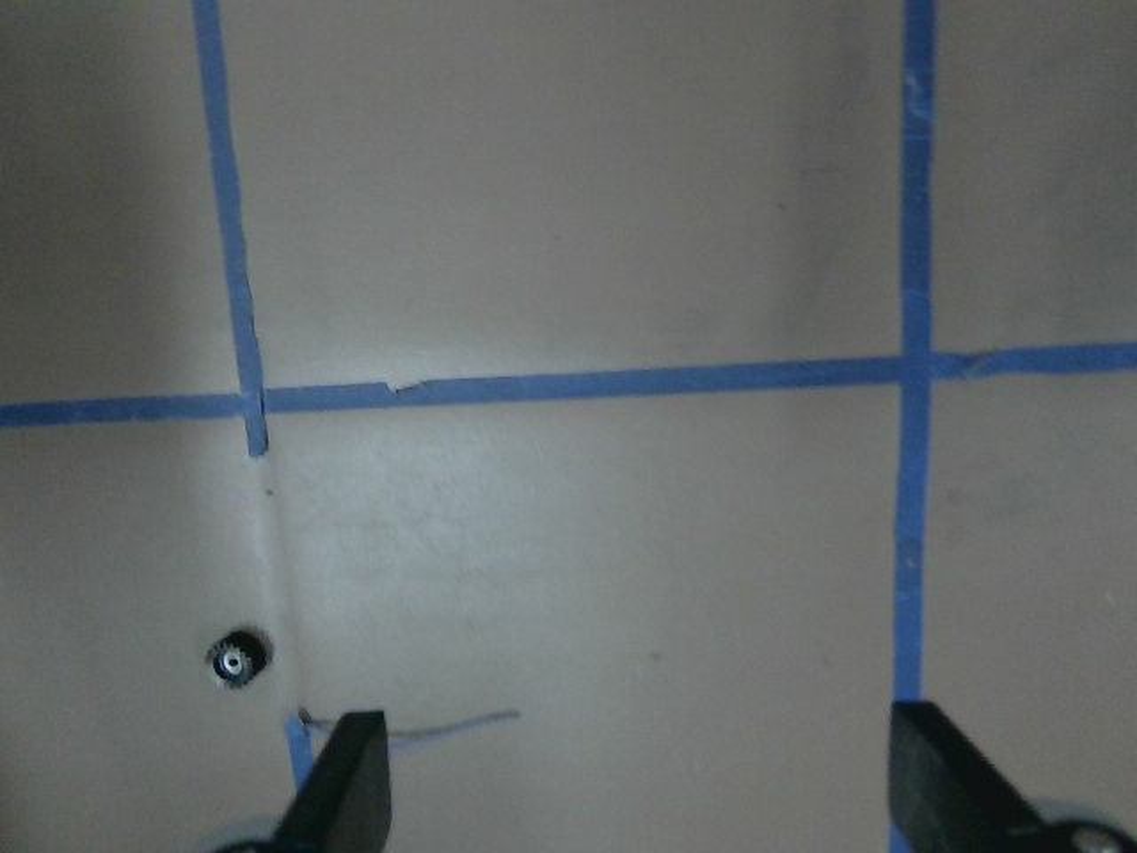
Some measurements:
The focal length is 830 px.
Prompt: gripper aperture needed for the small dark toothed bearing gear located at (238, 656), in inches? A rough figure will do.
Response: 1 inch

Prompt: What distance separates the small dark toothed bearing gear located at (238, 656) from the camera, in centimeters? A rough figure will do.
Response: 34 centimeters

